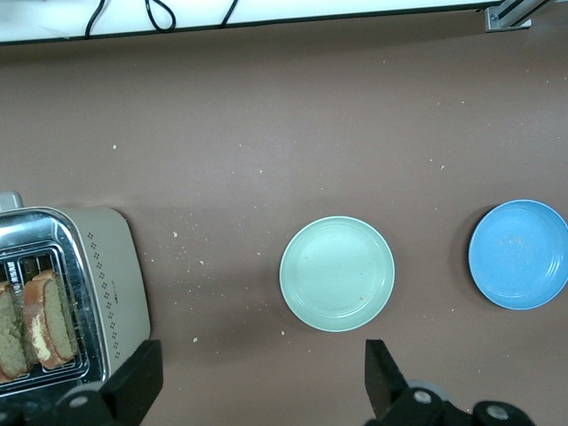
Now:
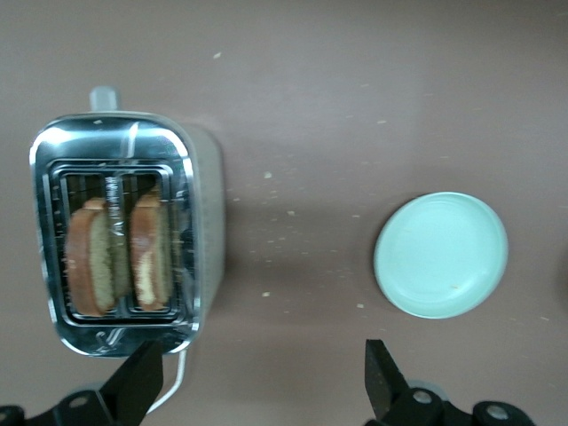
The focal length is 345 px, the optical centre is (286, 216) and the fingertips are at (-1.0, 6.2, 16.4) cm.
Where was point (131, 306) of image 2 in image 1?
[43, 367]
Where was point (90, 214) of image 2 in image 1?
out of view
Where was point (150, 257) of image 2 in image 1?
[39, 319]
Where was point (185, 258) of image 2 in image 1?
[83, 316]
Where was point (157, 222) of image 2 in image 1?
[47, 290]
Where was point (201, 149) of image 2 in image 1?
[91, 225]
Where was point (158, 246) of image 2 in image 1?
[54, 310]
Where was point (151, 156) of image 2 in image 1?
[40, 239]
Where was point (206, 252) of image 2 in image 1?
[107, 308]
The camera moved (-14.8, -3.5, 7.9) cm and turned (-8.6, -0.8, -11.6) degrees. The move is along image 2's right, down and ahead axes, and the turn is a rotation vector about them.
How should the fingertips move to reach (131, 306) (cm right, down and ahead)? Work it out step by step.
Match in image 1: (43, 367)
Lens distortion: small
With the camera's turn undone = (43, 367) rotated by (8.6, 0.8, 11.6) degrees = (41, 260)
Shift in x = 41 − 131 = -90 px
Pixels from centre = 41 − 286 = -245 px
Depth = (focal length × move right − pixels from centre × move ahead) / shift = (345 × (-14.8) − (-245) × 7.9) / (-90) = (-5106 − (-1935.5)) / (-90) = -3170.5 / (-90) = 35.2 cm
Right of the camera = (x − centre x) × depth / focal length = (131 − 286) × 35.2 / 345 = -15.8 cm
Down from the camera = (y − centre y) × depth / focal length = (306 − 216) × 35.2 / 345 = 9.2 cm
From the fingertips = (right, down, depth) − fingertips = (-15.8, 9.2, 35.2) − (-1.0, 6.2, 16.4) = (-14.8, 3.0, 18.8) cm
Between the fingers? no
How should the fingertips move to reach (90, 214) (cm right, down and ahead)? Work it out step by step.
Match in image 1: out of view, so can't triangulate
Estimated depth ≈ 30.0 cm
Right of the camera ≈ -17.3 cm
Down from the camera ≈ -0.2 cm
From the fingertips = (right, down, depth) − fingertips = (-17.3, -0.2, 30.0) − (-1.0, 6.2, 16.4) = (-16.3, -6.4, 13.6) cm
Between the fingers? no
